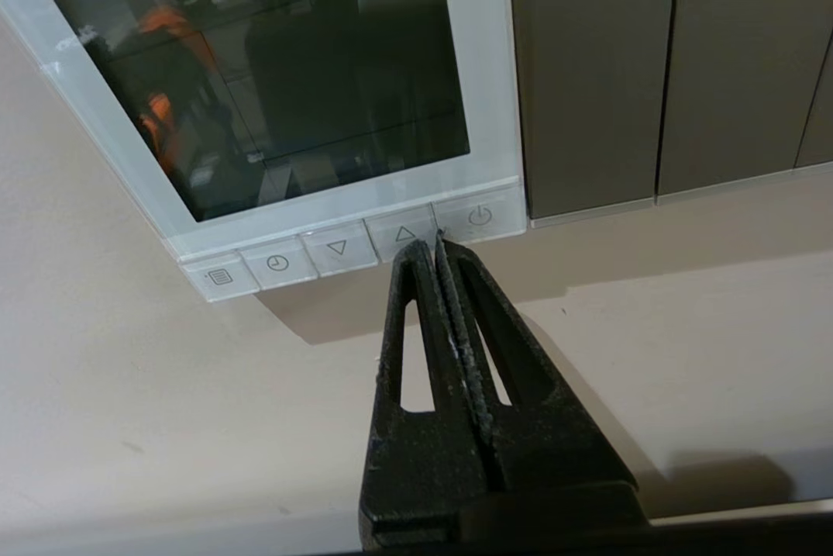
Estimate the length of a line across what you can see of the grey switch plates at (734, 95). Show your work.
True span ≈ 2.9 cm
Edge pixels: (668, 89), (813, 103)
Span in the image = √((813 - 668)² + (103 - 89)²) = 146 px
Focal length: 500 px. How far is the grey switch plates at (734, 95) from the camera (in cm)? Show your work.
Distance from the camera = focal length × true span / span in the image = 500 × 2.9 / 146 = 9.9 cm
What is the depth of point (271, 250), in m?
0.119
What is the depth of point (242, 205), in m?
0.111
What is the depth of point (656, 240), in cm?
14.2
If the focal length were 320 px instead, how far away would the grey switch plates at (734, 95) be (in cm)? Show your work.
Distance from the camera = focal length × true span / span in the image = 320 × 2.9 / 146 = 6.4 cm
